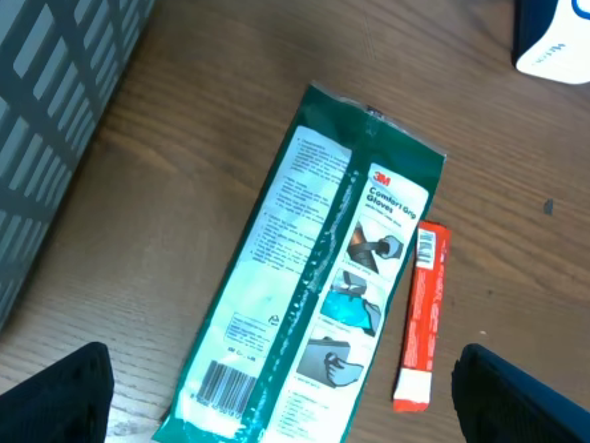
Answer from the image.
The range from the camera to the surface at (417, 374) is 356 millimeters.
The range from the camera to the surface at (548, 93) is 432 millimeters.
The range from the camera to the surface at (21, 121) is 160 millimeters.
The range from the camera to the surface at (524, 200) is 411 millimeters.
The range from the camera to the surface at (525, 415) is 71 millimeters.
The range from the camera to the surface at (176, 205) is 334 millimeters.
